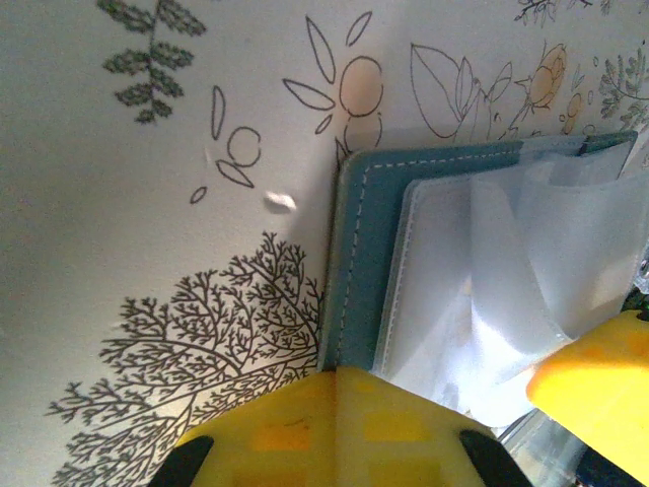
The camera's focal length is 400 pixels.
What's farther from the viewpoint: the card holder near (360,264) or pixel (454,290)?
Farther: pixel (454,290)

